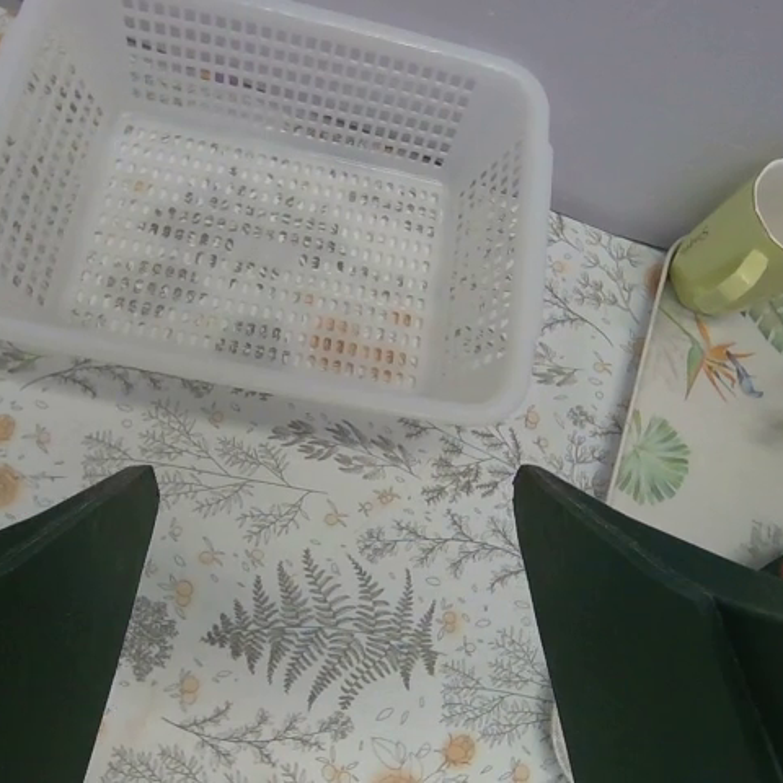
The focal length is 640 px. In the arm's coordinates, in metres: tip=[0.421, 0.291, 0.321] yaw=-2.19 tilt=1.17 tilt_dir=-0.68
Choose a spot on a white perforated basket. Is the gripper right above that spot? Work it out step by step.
White perforated basket: at (258, 229)
Going straight down, the gripper lands at: (280, 553)
Error right in the picture ≈ -0.023 m
Error up in the picture ≈ 0.244 m
Picture right, in the arm's axes = (cos(yaw), sin(yaw)) = (cos(-2.19), sin(-2.19)) = (-0.580, -0.814)
Picture up, in the arm's axes = (-sin(yaw), cos(yaw)) = (0.814, -0.580)
Move = error right × picture right + error up × picture up = -0.023 × (-0.580, -0.814) + 0.244 × (0.814, -0.580) = (0.212, -0.123) m
Goal = tip + move = (0.421, 0.291) + (0.212, -0.123) = (0.633, 0.168) m
Distance to move = √(0.212² + (-0.123)²) = 0.245 m
Lined up (within 0.02 m)? 0.245 ≥ 0.02, so no
